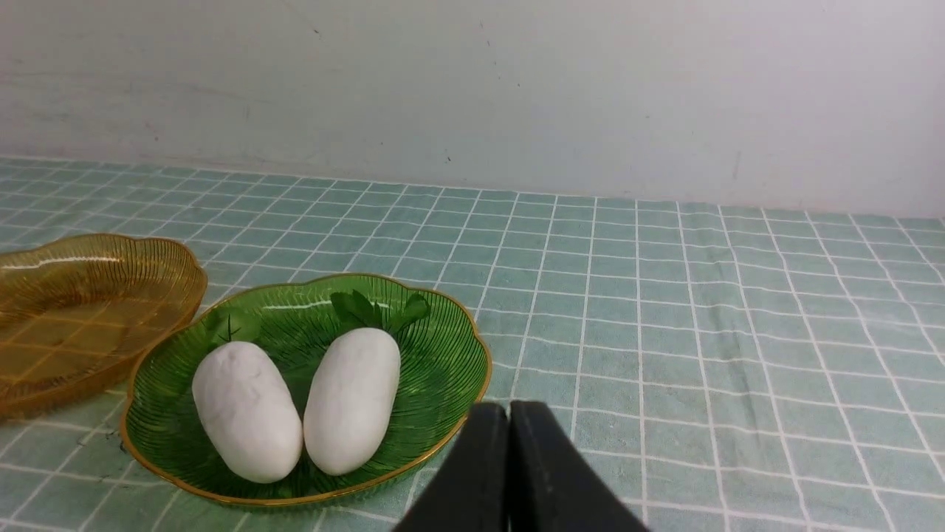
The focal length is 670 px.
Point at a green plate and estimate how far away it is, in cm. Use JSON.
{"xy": [444, 352], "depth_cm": 53.7}
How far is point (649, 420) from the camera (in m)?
0.484
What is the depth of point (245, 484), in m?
0.426
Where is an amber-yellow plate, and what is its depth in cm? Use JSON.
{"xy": [100, 290], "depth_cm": 62.7}
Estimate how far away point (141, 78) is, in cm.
87.7
